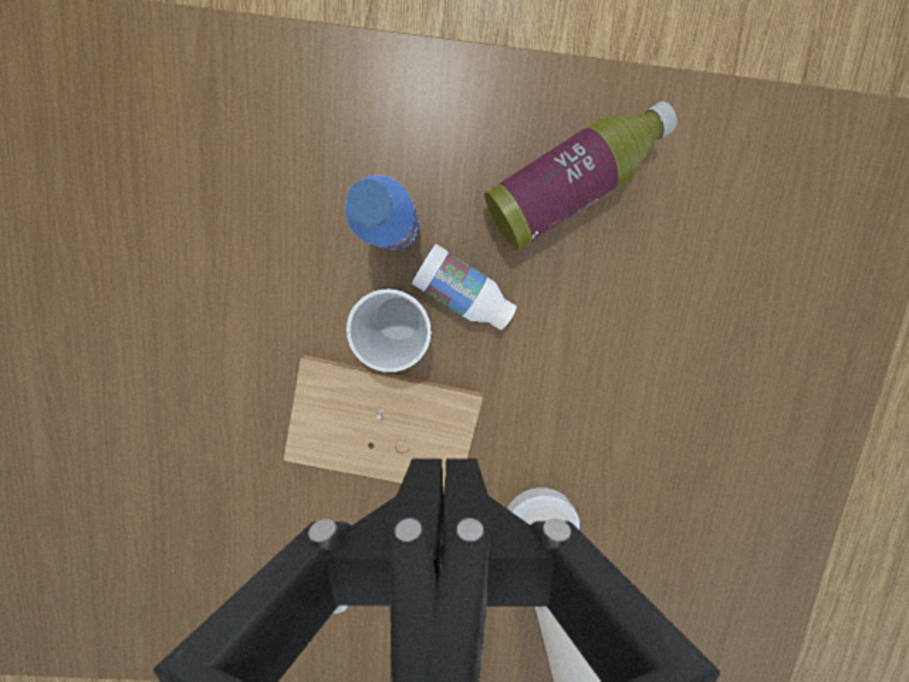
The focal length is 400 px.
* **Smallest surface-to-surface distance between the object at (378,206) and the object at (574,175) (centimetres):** 6.9
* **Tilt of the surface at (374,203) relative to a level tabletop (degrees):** 0
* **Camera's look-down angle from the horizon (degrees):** 79
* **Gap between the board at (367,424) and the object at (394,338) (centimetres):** 3.5
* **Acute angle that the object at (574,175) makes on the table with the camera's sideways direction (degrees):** 32
